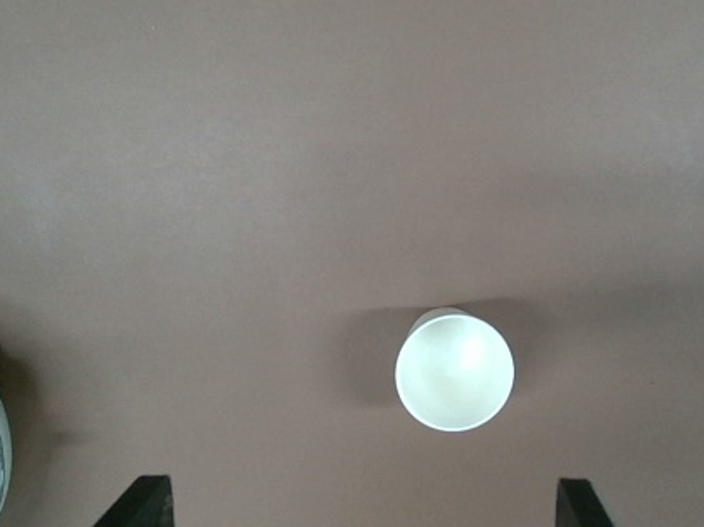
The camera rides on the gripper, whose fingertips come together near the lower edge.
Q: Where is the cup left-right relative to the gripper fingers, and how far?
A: Right: 46 mm
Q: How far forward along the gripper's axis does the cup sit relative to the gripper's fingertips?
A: 314 mm
